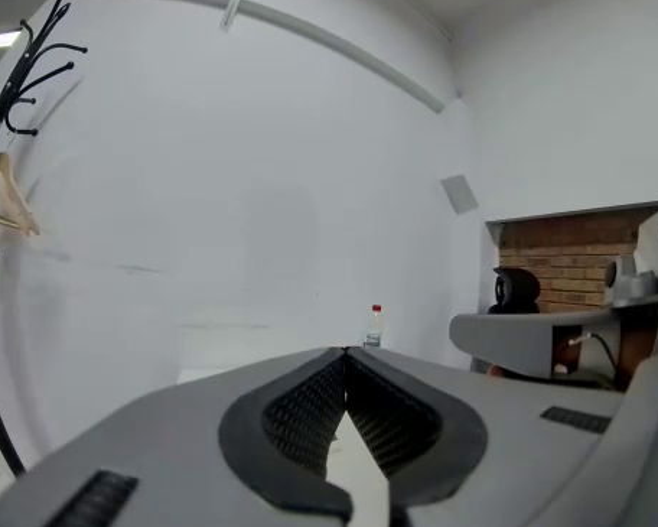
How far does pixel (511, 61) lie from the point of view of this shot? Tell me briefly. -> 73.9 cm, roughly.
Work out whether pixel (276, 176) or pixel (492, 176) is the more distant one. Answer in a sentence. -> Pixel (492, 176), it's more distant.
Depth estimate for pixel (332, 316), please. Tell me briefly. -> Somewhere near 83.2 cm.
